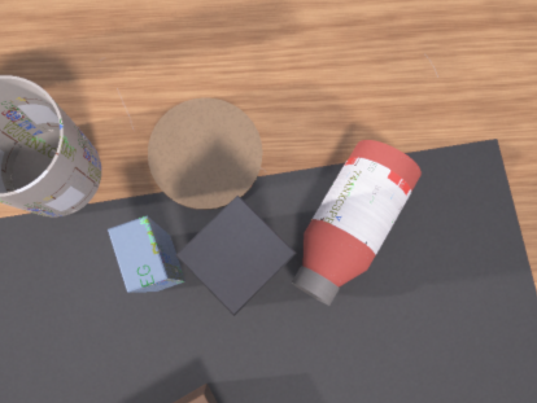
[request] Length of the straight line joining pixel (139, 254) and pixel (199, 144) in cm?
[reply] 13.4
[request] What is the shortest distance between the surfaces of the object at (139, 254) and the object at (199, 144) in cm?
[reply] 2.5
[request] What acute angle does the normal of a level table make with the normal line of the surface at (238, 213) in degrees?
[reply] 0
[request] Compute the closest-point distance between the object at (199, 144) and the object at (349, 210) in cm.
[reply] 5.3
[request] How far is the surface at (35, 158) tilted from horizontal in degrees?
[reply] 0
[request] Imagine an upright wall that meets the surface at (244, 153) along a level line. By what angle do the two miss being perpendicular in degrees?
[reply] 0
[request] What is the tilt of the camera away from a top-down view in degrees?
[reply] 11
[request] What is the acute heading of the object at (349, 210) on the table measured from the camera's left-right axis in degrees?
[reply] 59
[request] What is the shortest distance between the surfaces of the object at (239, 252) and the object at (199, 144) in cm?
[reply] 1.4
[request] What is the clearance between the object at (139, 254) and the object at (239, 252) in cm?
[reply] 0.8
